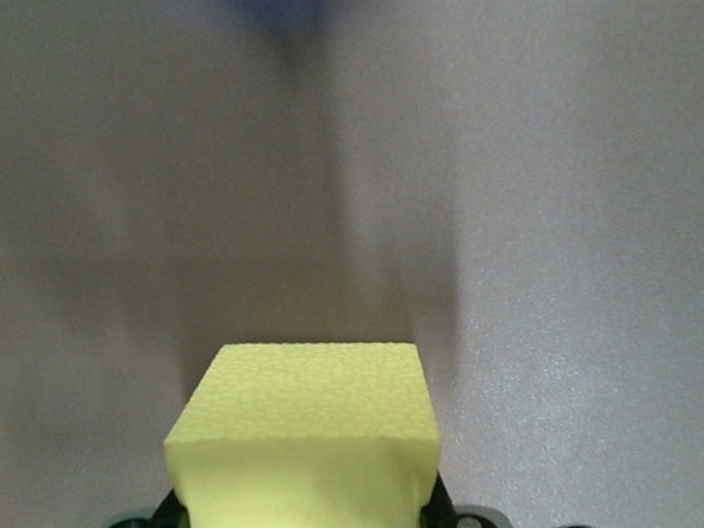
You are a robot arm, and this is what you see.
> camera to the spot at pixel x=261, y=331 distance pls
A rough figure will do.
That's 7 inches.
> Determine whether the spot at pixel x=547, y=196 is positioned farther from the camera than the spot at pixel x=241, y=433. True or false?
true
> Give me the depth of the spot at pixel x=105, y=210. A rough figure will do.
That's 7 inches.
> Where along the depth axis is the spot at pixel x=512, y=381, counting from the camera? A rough figure will do.
About 7 inches from the camera.
